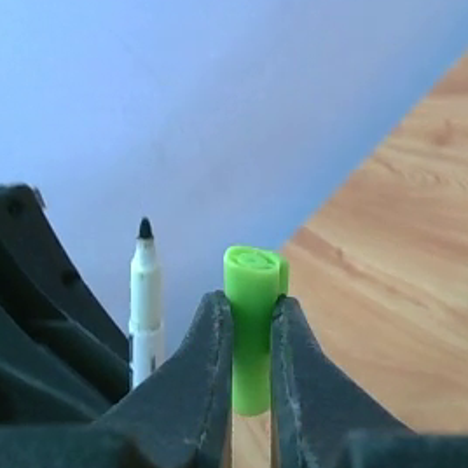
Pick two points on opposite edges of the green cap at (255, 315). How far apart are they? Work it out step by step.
True span ≈ 3.4 cm
Edge pixels: (255, 248), (255, 414)
Apparent span = 414 − 248 = 166 px
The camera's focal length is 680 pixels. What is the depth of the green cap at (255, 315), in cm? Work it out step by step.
Distance from the camera = focal length × true span ÷ apparent span = 680 × 3.4 ÷ 166 = 13.9 cm
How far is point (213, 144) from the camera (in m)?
0.816
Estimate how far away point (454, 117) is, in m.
0.749
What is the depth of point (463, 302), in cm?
53.3
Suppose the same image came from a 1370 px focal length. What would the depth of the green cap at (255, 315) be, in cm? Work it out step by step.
Distance from the camera = focal length × true span ÷ apparent span = 1370 × 3.4 ÷ 166 = 28.1 cm
